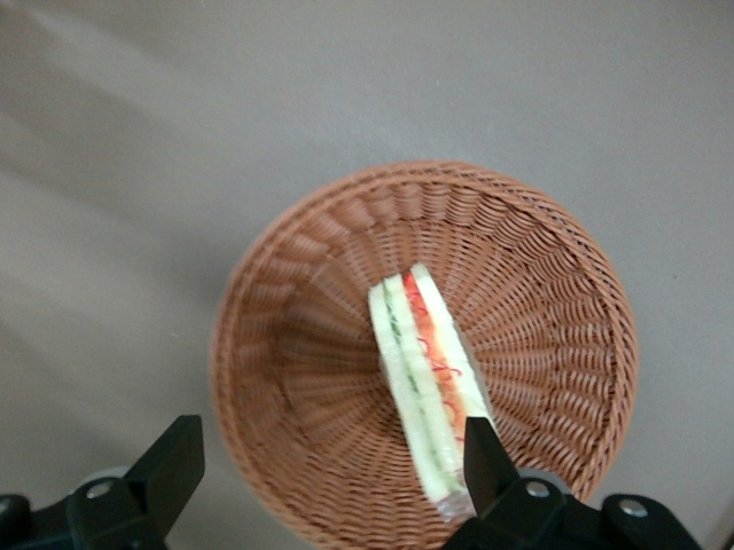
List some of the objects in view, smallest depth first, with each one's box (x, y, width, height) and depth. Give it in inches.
wrapped sandwich: [368, 265, 124, 254], 10.5 in
brown wicker basket: [212, 162, 425, 387], 13.8 in

